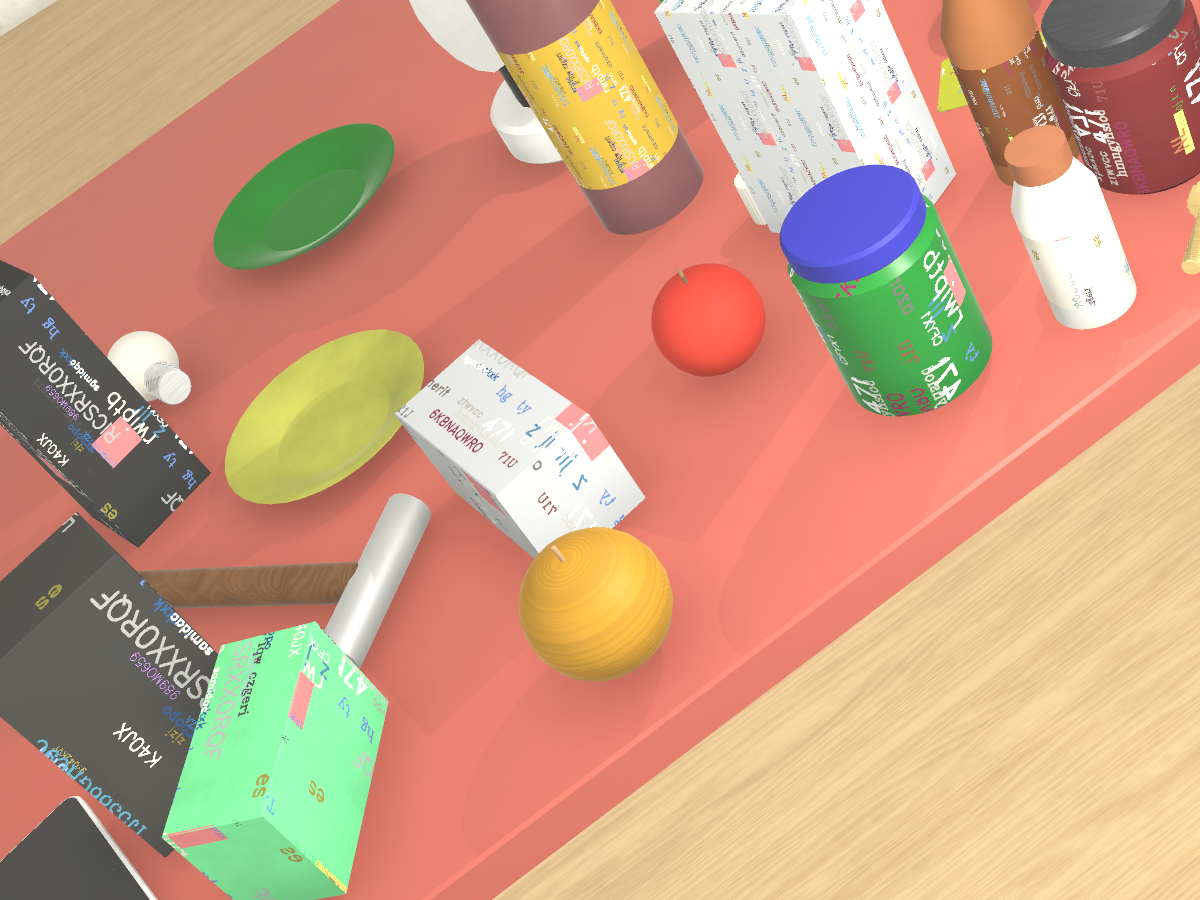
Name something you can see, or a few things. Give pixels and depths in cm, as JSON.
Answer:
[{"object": "box", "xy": [518, 450], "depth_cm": 94.3}, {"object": "bottle", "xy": [1068, 230], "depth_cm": 86.7}]

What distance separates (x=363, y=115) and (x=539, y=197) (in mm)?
280

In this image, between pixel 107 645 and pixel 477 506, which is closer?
pixel 107 645

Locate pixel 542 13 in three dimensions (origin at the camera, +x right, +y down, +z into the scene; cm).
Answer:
(-3.4, -25.8, 104.9)

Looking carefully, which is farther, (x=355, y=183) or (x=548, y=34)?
(x=355, y=183)

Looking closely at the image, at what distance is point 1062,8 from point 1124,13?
3.8 centimetres

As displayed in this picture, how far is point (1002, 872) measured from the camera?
59.43 inches

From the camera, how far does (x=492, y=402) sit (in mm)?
983

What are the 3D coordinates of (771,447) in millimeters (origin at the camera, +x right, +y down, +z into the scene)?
(93, -1, 961)

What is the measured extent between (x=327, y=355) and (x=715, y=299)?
1.103 ft

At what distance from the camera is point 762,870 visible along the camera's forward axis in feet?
5.326

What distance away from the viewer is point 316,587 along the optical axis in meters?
1.027

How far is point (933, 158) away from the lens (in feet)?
3.371

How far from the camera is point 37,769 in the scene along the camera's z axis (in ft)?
3.507

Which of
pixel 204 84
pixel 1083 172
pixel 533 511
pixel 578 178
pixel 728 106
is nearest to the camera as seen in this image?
pixel 1083 172

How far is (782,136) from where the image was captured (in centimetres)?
100.7

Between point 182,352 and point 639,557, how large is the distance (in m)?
0.584

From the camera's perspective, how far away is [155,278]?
143.5 centimetres
